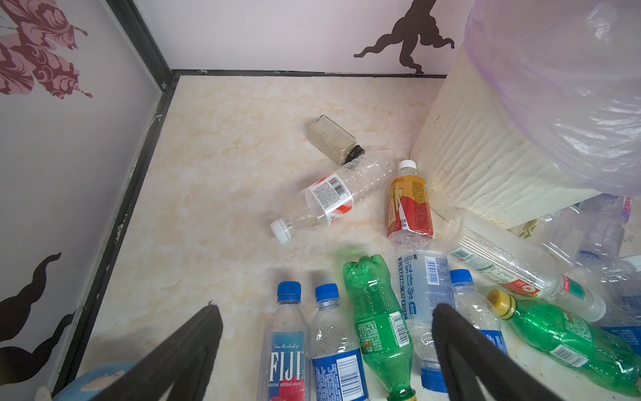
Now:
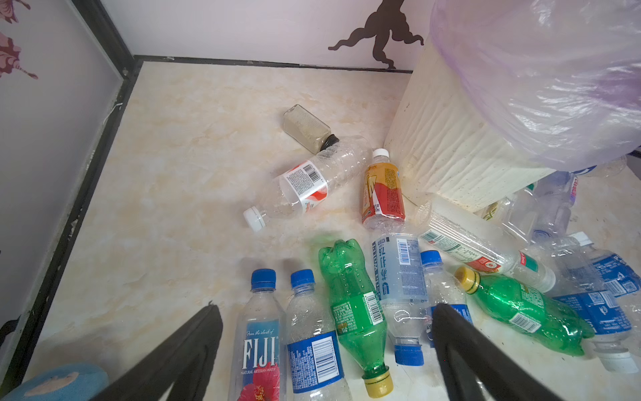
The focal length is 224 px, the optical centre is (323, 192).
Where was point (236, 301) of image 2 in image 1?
[262, 311]
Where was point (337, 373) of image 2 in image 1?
[361, 393]
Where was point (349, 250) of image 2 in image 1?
[374, 266]
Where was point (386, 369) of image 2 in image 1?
[412, 393]
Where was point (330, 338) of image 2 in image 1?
[354, 356]
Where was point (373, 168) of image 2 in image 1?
[399, 180]
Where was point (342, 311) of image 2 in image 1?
[367, 330]
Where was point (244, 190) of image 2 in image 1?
[270, 200]
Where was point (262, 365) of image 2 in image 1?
[288, 379]
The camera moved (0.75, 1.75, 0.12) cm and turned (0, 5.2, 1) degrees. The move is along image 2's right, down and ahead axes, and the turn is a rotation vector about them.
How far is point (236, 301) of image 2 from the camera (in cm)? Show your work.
Match in image 1: (262, 311)
Lens distortion: small, but non-square pixels can throw off triangulation
Estimated depth ≈ 29.1 cm
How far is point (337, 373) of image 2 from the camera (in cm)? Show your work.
Match in image 1: (361, 393)
Lens distortion: small, but non-square pixels can throw off triangulation
Estimated depth ≈ 22.9 cm
